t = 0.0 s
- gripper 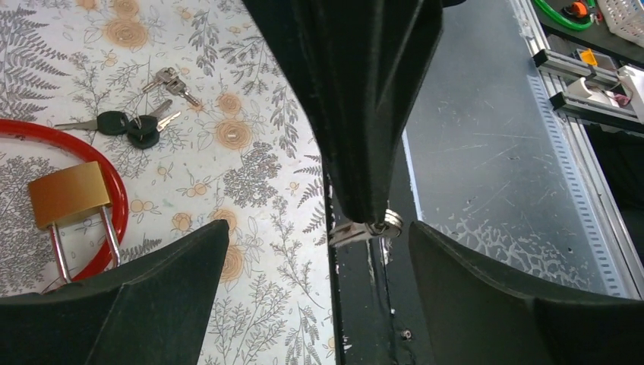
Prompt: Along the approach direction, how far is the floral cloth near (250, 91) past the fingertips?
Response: About 27.1cm

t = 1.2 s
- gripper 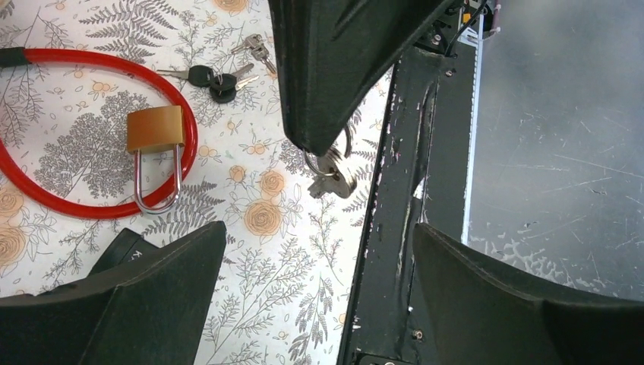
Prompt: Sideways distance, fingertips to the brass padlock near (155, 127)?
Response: 17.1cm left

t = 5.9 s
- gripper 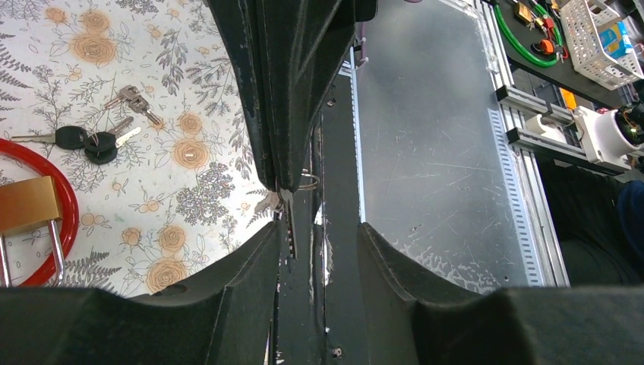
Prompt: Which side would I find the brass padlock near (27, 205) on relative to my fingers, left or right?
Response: Left

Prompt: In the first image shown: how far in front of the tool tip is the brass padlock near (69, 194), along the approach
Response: About 9.1cm

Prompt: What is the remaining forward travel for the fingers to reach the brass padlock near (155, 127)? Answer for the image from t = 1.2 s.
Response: About 17.8cm

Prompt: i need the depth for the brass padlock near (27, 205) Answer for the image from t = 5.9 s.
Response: About 29.6cm

